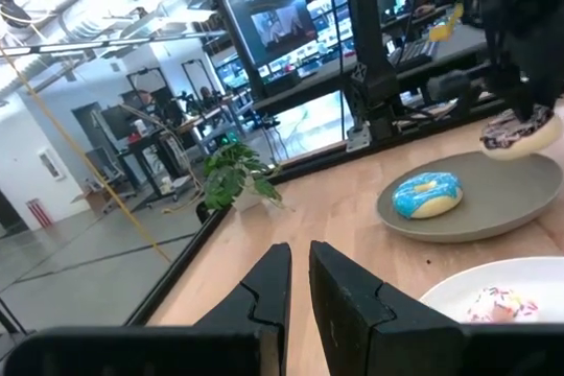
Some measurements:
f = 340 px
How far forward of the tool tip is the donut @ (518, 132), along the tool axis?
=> 269 mm or so.
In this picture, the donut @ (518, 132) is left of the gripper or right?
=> That's right.
